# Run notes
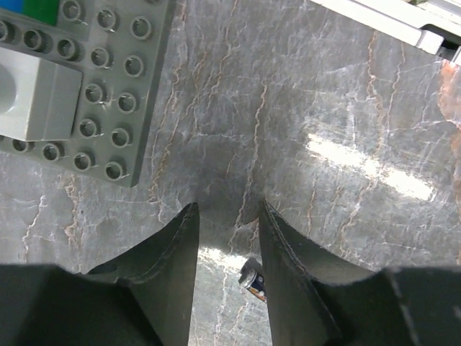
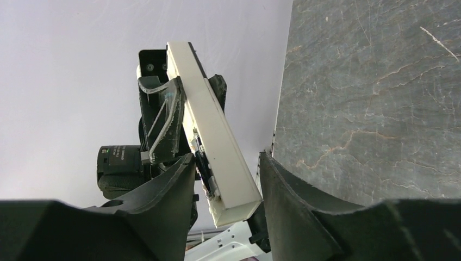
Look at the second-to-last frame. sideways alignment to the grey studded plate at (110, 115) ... Left by 5.4 centimeters
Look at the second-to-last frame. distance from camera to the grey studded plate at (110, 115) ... 14.3 centimeters
